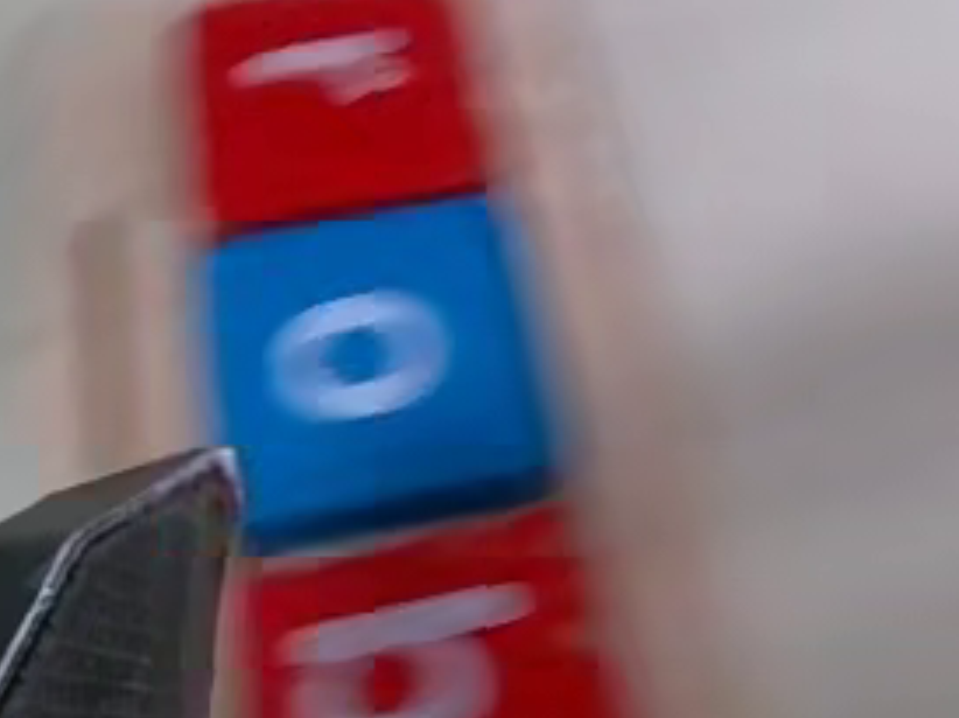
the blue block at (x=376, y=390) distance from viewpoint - 0.132 m.
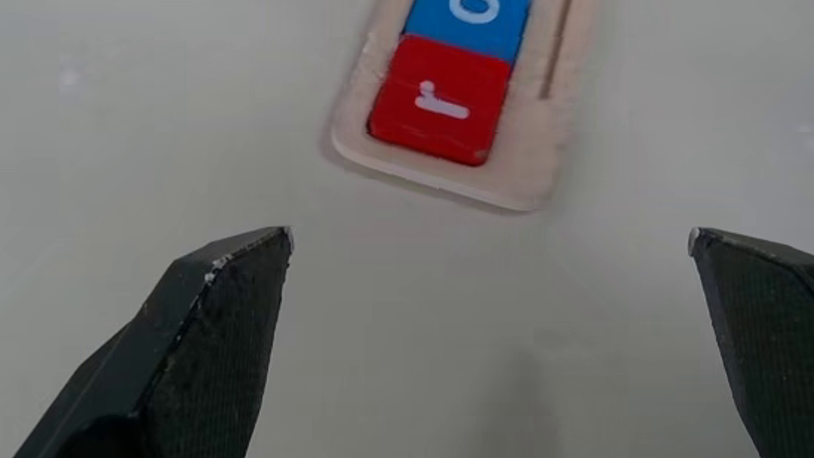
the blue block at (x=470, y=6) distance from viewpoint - 0.165 m.
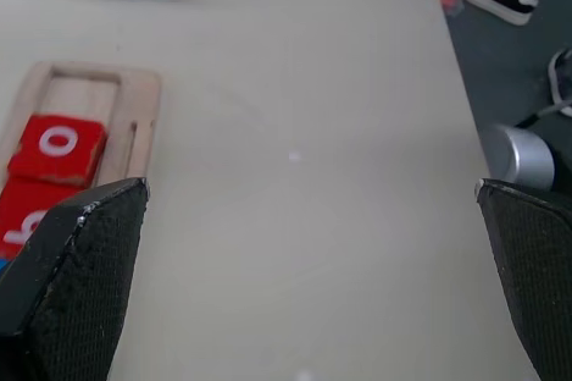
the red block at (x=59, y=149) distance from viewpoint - 0.193 m.
